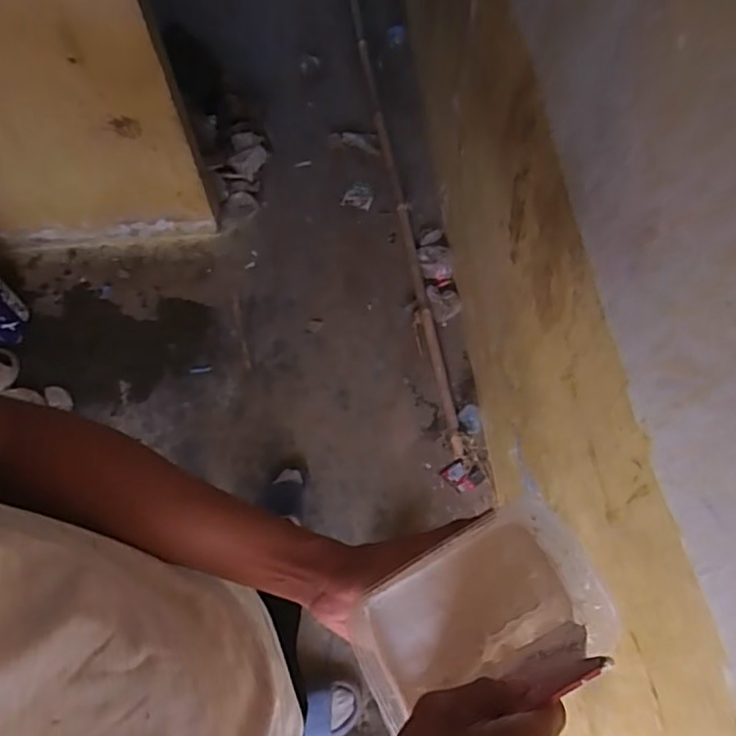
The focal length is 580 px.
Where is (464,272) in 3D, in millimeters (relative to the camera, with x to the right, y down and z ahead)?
(274, -272, 1652)

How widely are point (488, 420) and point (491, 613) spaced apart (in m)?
1.068

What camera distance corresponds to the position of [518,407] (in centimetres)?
125.7

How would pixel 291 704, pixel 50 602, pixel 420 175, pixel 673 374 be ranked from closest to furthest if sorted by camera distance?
pixel 50 602 → pixel 291 704 → pixel 673 374 → pixel 420 175

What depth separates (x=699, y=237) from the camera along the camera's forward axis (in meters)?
0.589

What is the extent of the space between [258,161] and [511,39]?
1.064 m

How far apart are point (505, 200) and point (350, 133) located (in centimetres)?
98.3

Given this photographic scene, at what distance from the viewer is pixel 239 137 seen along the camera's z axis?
6.320 ft

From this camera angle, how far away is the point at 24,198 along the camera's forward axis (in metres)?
1.550

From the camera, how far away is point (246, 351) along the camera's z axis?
5.405ft

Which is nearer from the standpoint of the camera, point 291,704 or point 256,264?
point 291,704

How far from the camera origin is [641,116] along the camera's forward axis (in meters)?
0.676

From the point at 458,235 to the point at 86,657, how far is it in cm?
155.5

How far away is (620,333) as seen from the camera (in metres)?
0.754

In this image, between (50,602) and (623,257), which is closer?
(50,602)

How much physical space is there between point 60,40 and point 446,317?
3.741ft

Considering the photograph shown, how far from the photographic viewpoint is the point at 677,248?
622 millimetres

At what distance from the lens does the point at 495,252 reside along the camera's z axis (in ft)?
4.280

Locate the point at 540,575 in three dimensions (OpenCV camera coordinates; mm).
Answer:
(133, 160, 447)

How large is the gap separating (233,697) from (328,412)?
1200mm

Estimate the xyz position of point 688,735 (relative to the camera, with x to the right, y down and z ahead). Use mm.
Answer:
(375, 430, 679)

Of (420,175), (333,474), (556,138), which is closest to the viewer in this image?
(556,138)
